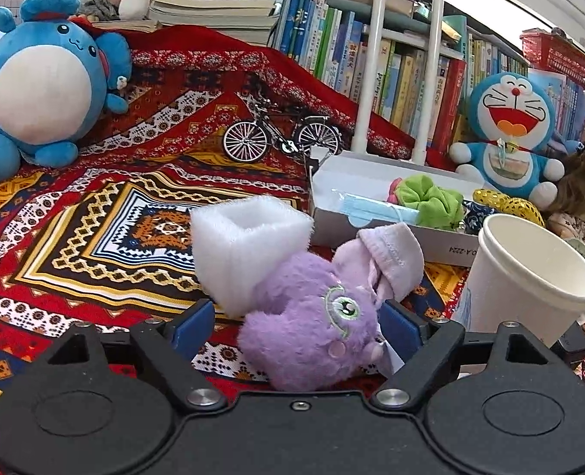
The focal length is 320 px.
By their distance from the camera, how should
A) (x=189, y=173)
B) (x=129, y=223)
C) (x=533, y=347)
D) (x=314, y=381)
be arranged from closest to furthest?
1. (x=533, y=347)
2. (x=314, y=381)
3. (x=129, y=223)
4. (x=189, y=173)

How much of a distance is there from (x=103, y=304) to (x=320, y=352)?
137 millimetres

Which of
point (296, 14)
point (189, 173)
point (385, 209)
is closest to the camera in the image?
point (385, 209)

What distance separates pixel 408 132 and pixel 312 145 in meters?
0.218

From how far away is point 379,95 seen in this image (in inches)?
20.59

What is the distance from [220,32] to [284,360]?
441 millimetres

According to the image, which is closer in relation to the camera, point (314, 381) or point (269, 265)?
point (314, 381)

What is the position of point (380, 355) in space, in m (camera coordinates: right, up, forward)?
(0.045, -0.061, 0.155)

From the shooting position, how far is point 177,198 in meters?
0.305

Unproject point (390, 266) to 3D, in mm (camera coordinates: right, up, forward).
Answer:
(60, -18, 189)

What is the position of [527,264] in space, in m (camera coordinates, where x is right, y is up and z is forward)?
(0.135, -0.017, 0.149)

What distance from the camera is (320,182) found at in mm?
401

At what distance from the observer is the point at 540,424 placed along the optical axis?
0.040 m

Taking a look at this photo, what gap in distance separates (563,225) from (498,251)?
425mm

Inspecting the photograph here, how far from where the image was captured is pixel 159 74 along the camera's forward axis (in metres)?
0.401

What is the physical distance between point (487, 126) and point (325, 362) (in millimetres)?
518

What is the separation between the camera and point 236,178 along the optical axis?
0.382 metres

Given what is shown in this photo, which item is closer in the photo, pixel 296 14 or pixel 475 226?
pixel 475 226

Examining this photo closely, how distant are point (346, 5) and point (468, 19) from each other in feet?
0.934

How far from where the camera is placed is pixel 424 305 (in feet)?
0.742

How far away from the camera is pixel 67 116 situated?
0.314m

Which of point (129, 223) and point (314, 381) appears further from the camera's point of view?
point (129, 223)

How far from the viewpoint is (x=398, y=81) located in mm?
527
